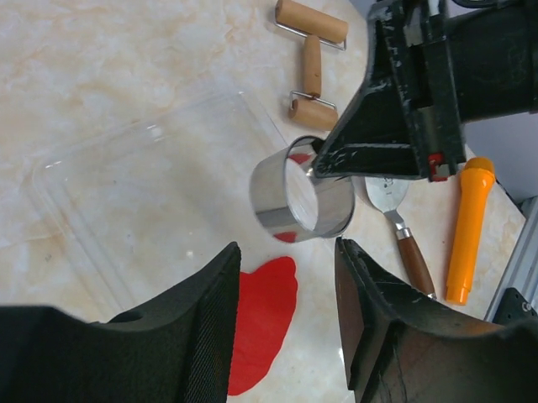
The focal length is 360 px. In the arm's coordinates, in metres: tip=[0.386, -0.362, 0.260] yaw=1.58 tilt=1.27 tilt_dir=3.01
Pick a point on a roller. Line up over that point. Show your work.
Roller: pixel (305, 21)
Going straight down, the gripper lands at: (188, 302)
Error right in the picture: about 0.110 m
Error up in the picture: about 0.375 m
Picture right, in the arm's axes = (cos(yaw), sin(yaw)) = (cos(1.58), sin(1.58)) = (-0.009, 1.000)
Picture up, in the arm's axes = (-sin(yaw), cos(yaw)) = (-1.000, -0.009)
Move = error right * picture right + error up * picture up = 0.110 * (-0.009, 1.000) + 0.375 * (-1.000, -0.009) = (-0.376, 0.107) m
New position = tip + move = (0.386, -0.362) + (-0.376, 0.107) = (0.010, -0.255) m
Distance to move = sqrt((-0.376)^2 + 0.107^2) = 0.391 m
Lined up before moving (within 0.02 m)? 0.391 >= 0.02, so no
